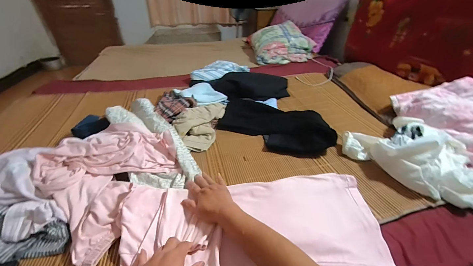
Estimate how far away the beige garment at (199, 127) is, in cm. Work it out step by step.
Endpoints: (176, 117), (222, 117)
Physical size ≈ 18.9 cm
Size in pixels = 222 - 176 = 46 px
Focal length ≈ 200 px
Depth = focal length * physical size / size in pixels = 200 * 18.9 / 46 = 82.2 cm
